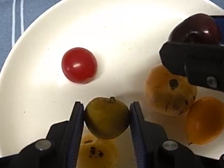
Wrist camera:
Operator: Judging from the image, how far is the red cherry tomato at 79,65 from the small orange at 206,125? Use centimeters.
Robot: Approximately 11.4 centimeters
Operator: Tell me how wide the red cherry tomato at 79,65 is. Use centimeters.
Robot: Approximately 3.1 centimeters
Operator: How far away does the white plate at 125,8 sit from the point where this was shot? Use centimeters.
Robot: Approximately 21.0 centimeters
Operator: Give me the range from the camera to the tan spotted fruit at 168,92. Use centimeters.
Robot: Approximately 14.9 centimeters
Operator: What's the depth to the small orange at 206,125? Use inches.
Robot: Approximately 5.3 inches
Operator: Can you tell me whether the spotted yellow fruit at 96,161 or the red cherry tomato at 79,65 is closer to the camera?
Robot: The spotted yellow fruit
